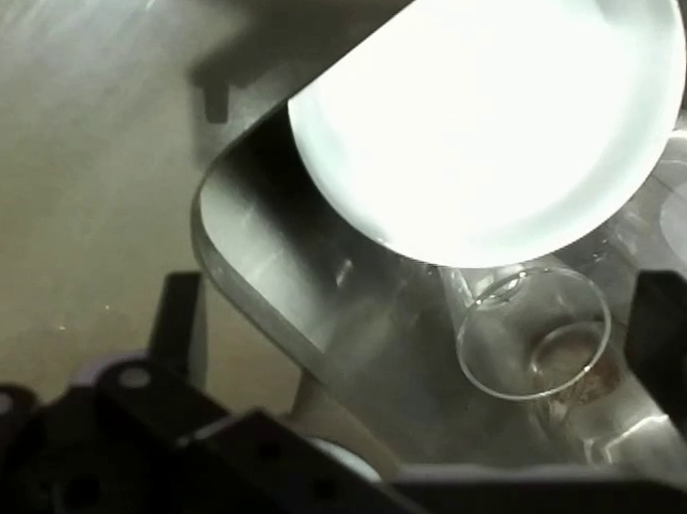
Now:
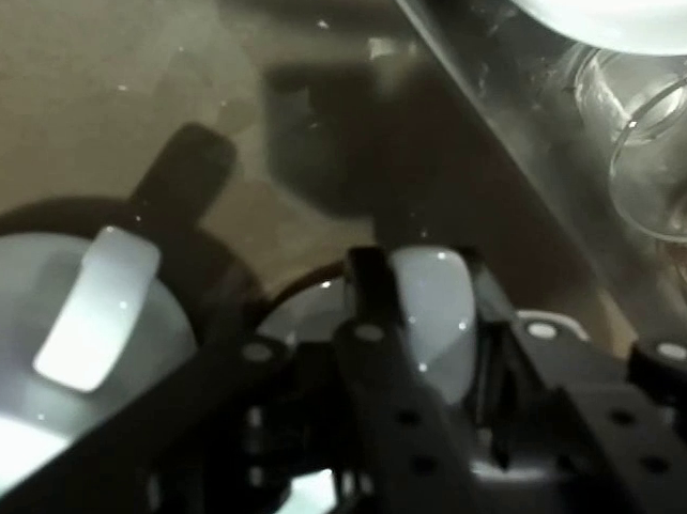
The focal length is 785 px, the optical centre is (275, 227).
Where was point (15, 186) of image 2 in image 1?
out of view
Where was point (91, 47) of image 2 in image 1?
[27, 338]
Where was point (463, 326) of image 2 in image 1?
out of view
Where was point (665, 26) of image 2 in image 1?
[481, 240]
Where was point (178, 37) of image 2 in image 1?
[90, 329]
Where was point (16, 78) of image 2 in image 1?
out of view
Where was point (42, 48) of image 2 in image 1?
out of view
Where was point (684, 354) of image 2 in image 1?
on the gripper
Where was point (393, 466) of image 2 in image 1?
on the gripper
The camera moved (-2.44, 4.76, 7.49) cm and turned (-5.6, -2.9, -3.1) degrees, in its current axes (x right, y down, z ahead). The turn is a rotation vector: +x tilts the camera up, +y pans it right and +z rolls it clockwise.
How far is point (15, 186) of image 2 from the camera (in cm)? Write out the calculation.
Match in image 1: out of view, so can't triangulate
Depth by eye ~ 20.1 cm
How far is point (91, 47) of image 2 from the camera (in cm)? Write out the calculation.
Match in image 1: (27, 338)
Lens distortion: small
Without the rotation = (27, 338) rotated by (5.6, 2.9, 3.1) degrees = (68, 247)
Disparity in y = 247 - 47 = 200 px
Pixels from centre = 247 - 227 = 20 px
Depth = (focal length * move down - pixels from centre * move ahead) / disparity = (785 * 4.76 - 20 * 7.49) / 200 = (3736.6 - 149.8) / 200 = 3586.8 / 200 = 17.9 cm
